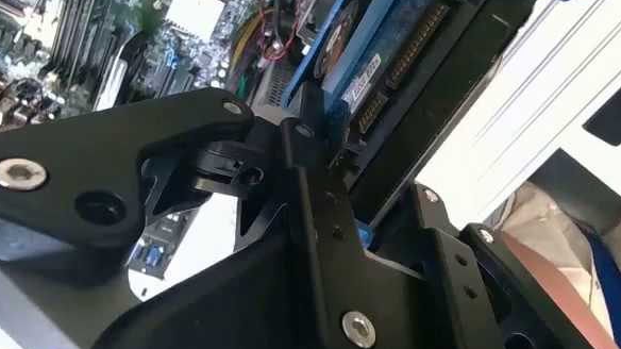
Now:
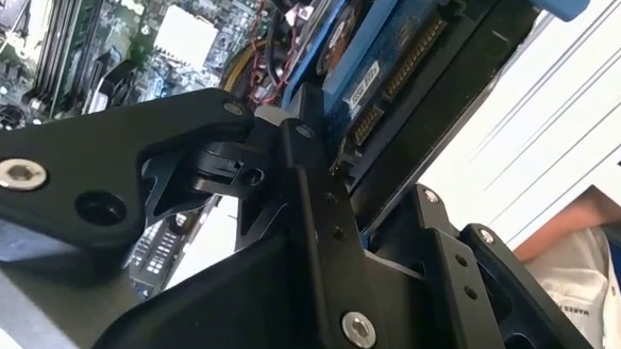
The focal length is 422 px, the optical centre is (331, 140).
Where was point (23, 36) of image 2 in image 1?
[41, 13]
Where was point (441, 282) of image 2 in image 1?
on the gripper
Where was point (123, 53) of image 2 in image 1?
[137, 26]
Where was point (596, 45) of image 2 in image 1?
[560, 13]
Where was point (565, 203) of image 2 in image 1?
[539, 162]
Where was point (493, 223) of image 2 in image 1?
[476, 183]
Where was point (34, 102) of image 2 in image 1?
[51, 75]
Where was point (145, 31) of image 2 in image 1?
[156, 6]
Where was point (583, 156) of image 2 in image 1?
[553, 117]
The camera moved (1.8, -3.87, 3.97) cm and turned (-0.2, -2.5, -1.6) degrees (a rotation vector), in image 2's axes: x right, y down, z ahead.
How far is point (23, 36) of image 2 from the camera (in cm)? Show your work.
Same point in image 1: (41, 13)
Lens distortion: small
With the camera's turn undone = (41, 13) rotated by (0.2, 2.5, 1.6) degrees = (71, 7)
Disparity in x = 71 - 23 = 48 px
Pixels from centre = 71 - 331 = -260 px
Depth = (focal length * move right - pixels from centre * move ahead) / disparity = (422 * 1.8 - (-260) * 3.97) / 48 = (759.6 - (-1032.2)) / 48 = 1791.8 / 48 = 37.3 cm
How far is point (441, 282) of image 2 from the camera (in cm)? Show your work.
Same point in image 1: it moves with the camera, so can't triangulate
Depth: about 8.5 cm
